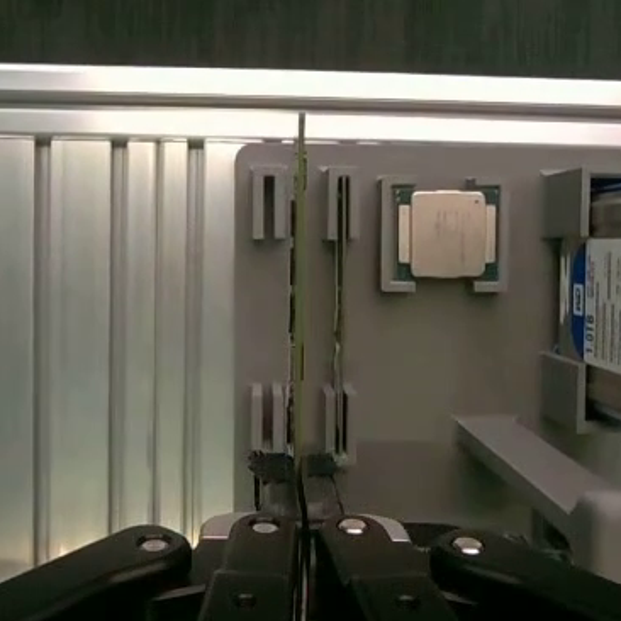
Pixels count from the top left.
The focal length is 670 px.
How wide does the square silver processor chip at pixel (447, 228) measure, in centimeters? Something like 3.8 centimeters.
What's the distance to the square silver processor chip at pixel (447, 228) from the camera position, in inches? Around 13.0 inches.
